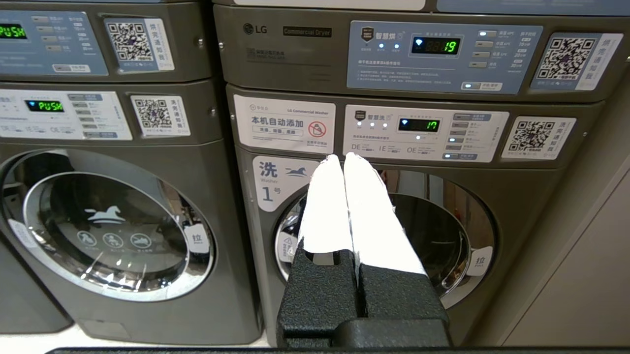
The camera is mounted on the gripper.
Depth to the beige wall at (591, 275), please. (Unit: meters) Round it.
Close to 0.79 meters.
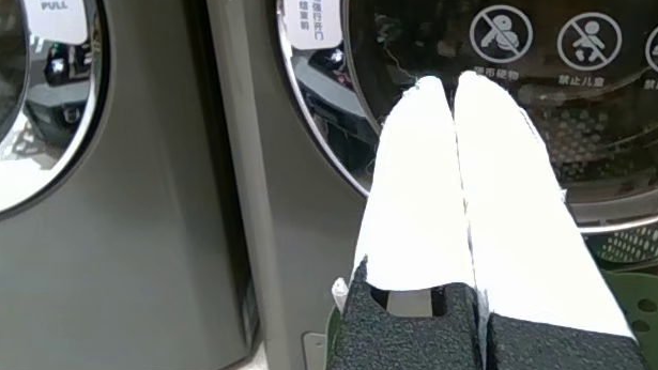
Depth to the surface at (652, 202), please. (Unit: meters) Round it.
Close to 0.65 meters.
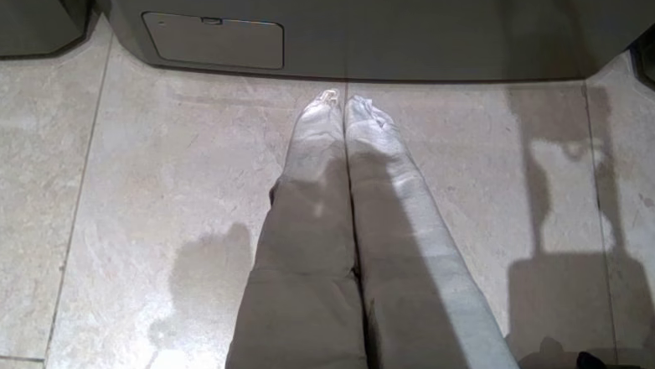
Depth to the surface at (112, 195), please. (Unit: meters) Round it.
Close to 0.69 meters.
